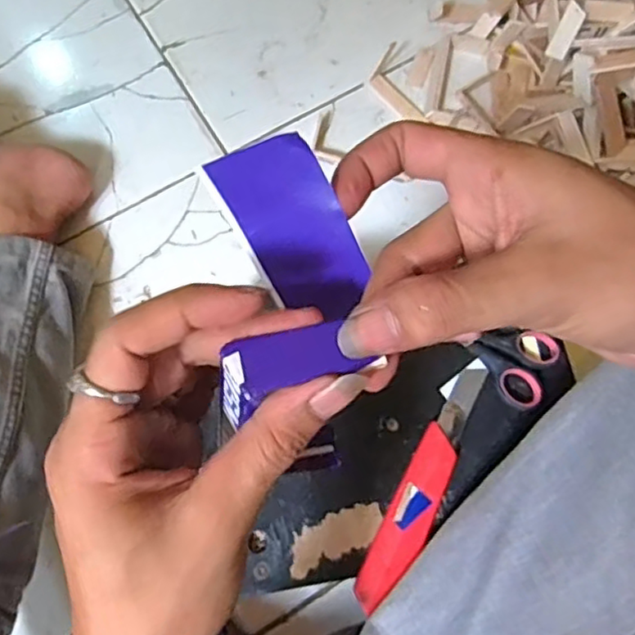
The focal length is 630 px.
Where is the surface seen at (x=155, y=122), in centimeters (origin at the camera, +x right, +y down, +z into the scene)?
(-17.6, -21.1, 64.5)

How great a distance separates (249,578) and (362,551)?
0.078 metres

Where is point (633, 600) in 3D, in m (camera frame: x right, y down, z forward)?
(0.162, 0.145, 0.366)

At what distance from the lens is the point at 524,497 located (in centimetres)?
40.3

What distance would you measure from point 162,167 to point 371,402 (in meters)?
0.340

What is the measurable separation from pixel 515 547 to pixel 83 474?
0.296m

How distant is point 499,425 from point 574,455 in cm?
8.4

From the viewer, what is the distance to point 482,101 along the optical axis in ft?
2.287

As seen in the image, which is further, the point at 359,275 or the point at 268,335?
the point at 359,275

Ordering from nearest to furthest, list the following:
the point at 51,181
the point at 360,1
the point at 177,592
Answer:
1. the point at 177,592
2. the point at 51,181
3. the point at 360,1

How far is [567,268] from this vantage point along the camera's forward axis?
0.205 m

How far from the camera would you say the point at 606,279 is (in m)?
0.202

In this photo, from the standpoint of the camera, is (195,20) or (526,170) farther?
(195,20)

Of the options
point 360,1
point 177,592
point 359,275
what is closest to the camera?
point 177,592

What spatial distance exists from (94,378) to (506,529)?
0.297 m

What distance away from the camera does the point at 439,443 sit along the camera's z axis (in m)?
0.457

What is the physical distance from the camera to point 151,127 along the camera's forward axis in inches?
25.33

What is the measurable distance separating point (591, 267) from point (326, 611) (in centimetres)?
44.5

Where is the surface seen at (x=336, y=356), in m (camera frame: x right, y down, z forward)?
(0.005, 0.012, 0.210)

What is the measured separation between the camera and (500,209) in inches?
8.79

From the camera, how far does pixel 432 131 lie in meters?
0.237

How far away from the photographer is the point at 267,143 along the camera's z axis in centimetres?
22.3

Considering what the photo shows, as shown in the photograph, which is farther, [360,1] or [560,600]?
[360,1]
